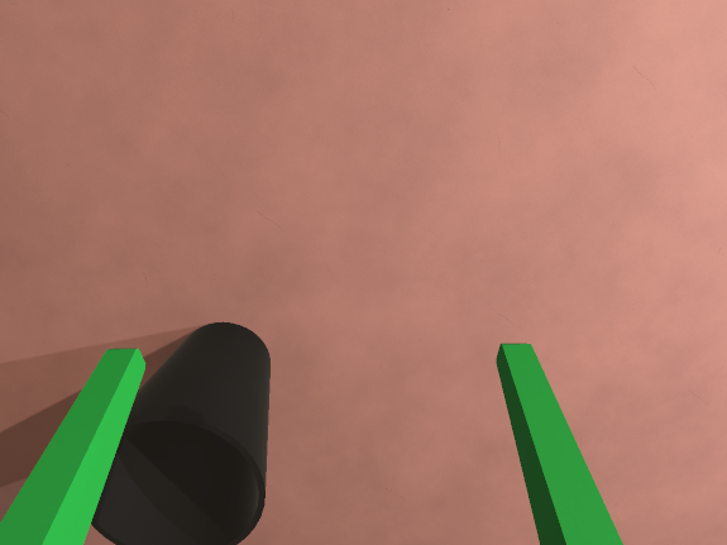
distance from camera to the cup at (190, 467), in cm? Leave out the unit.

27.3

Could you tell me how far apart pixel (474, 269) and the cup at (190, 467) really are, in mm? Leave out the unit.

199

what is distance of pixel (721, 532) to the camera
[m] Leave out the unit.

0.388

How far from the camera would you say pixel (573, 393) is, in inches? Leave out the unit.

13.2

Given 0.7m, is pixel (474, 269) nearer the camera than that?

Yes.

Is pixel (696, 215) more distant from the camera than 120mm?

Yes.

